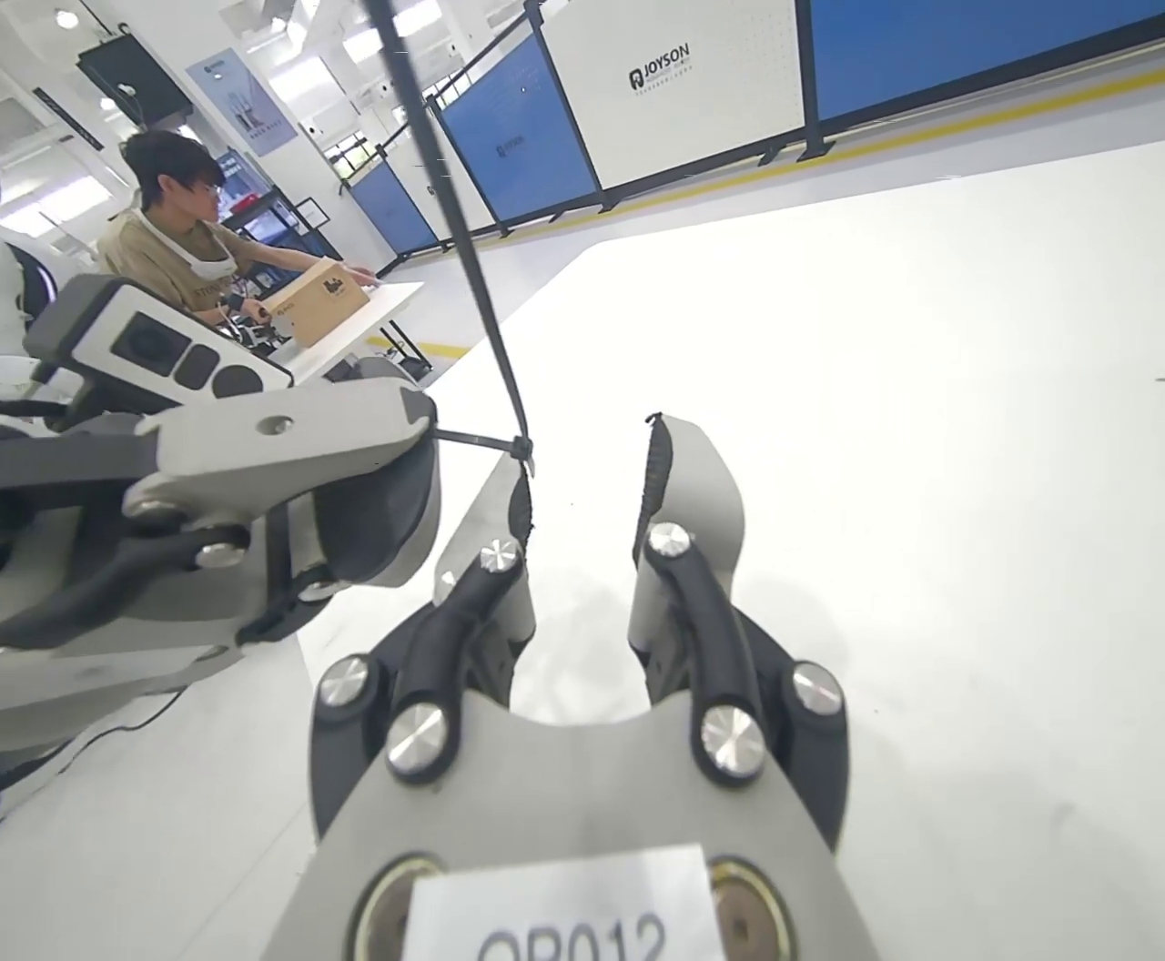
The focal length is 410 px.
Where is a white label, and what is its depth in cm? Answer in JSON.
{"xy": [570, 909], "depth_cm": 4.3}
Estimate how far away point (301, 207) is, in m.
3.810
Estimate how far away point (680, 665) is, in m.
0.070
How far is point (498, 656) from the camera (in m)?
0.079
